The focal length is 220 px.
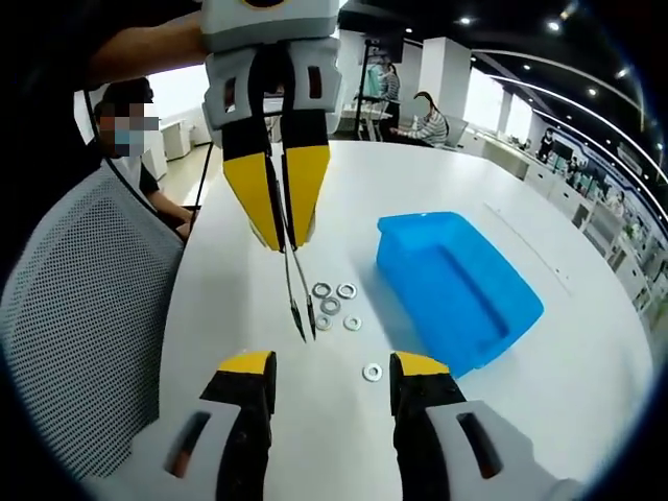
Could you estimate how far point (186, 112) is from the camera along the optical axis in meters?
2.80

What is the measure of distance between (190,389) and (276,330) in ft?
0.31

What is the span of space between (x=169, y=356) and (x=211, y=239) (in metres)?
0.16

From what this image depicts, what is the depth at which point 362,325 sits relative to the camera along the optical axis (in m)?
0.19

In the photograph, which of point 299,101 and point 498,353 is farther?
point 498,353

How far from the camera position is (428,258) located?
25.5 centimetres

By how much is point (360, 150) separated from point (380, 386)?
1.994ft

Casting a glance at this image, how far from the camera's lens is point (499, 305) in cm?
19.0

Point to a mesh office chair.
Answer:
(84, 303)

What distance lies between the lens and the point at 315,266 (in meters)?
0.24

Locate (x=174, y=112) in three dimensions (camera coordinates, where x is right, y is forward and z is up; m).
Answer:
(-3.064, 2.698, 2.750)

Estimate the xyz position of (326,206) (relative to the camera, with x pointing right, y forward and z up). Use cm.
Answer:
(-1.4, 33.4, 7.6)

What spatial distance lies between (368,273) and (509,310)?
0.17 meters

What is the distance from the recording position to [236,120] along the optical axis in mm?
86

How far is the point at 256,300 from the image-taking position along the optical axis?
0.652 ft

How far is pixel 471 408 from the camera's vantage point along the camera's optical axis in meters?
0.05

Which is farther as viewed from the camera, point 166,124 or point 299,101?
point 166,124

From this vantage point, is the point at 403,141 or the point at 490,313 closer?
the point at 490,313
